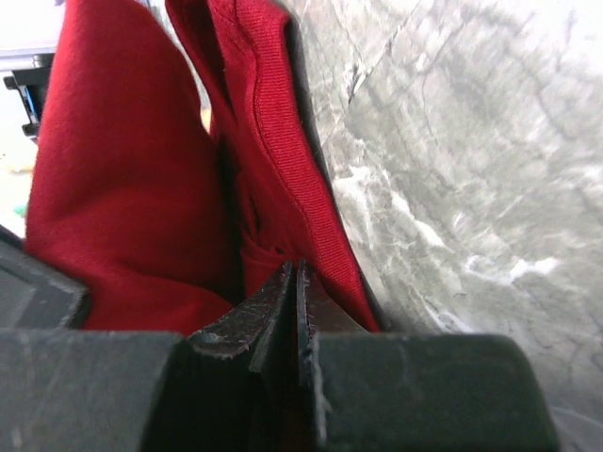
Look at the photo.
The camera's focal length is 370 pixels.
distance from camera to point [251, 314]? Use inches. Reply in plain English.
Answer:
Point [251, 314] sits 3.6 inches from the camera.
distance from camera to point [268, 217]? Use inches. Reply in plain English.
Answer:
Point [268, 217] sits 5.7 inches from the camera.
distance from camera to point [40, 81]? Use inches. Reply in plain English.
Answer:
Point [40, 81] sits 15.3 inches from the camera.
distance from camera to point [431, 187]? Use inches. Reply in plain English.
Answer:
Point [431, 187] sits 3.0 inches from the camera.
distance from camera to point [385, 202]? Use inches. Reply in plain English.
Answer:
Point [385, 202] sits 3.7 inches from the camera.
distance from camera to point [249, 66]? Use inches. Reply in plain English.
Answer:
Point [249, 66] sits 4.7 inches from the camera.
